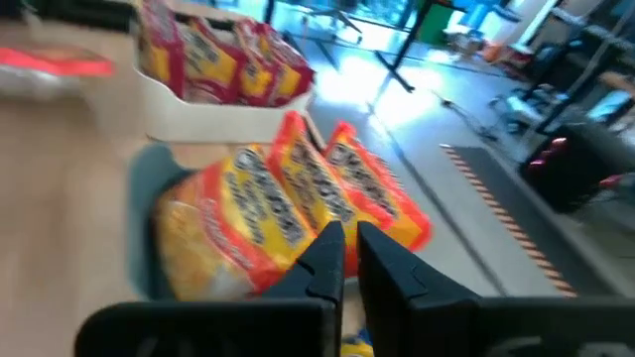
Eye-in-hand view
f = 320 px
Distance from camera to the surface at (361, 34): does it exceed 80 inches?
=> Yes
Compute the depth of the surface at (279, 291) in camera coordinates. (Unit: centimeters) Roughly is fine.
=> 6 centimeters
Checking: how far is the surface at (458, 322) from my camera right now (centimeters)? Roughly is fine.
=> 4 centimeters
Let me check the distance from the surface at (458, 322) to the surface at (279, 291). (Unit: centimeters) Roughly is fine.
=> 3 centimeters
